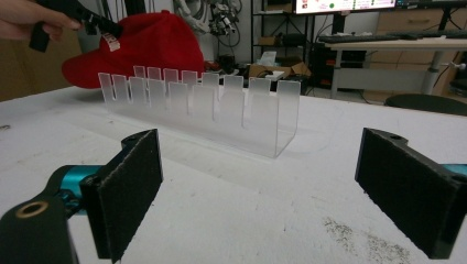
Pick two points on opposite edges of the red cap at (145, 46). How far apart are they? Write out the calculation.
Physical size ~ 22.9 cm
Opposite edges: (76, 56), (197, 40)
Apparent size = sqrt((197 - 76)**2 + (56 - 40)**2) = 122 px
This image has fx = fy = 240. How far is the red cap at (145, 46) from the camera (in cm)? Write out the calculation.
Distance from the camera = focal length * physical size / apparent size = 240 * 22.9 / 122 = 45.0 cm
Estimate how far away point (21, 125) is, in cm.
35.7
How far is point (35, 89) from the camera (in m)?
1.650
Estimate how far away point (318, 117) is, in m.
0.349
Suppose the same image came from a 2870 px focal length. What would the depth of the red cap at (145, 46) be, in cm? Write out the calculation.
Distance from the camera = focal length * physical size / apparent size = 2870 * 22.9 / 122 = 538.7 cm
